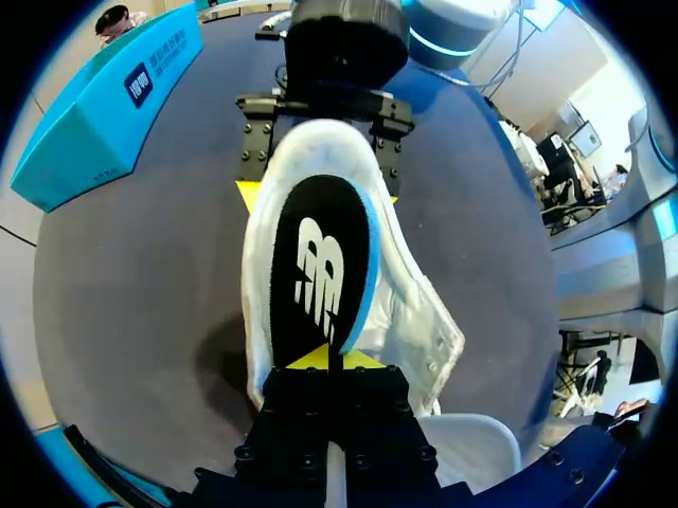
Input: how far away is the insole @ (319,266) from the camera in this shot
Tell me briefly.
Output: About 10.5 cm.
Input: how far away is the spot at pixel (521,200) from the camera in this shot
Tell me briefly.
Output: About 27.4 cm.
Input: how far away is the spot at pixel (224,111) from the camera in this shot
Tell me briefly.
Output: About 21.3 cm.
Input: how far away is the spot at pixel (474,394) from the camera in this shot
Tell me briefly.
Output: About 18.9 cm.
Input: how far away is the spot at pixel (497,132) from the camera in this shot
Tell me briefly.
Output: About 31.1 cm.
Input: how far away is the spot at pixel (245,347) from the camera in this shot
Tell me briefly.
Output: About 16.6 cm.
Input: I want to know how far the spot at pixel (387,107) is from the camera. Tell me briefly.
Output: About 13.0 cm.
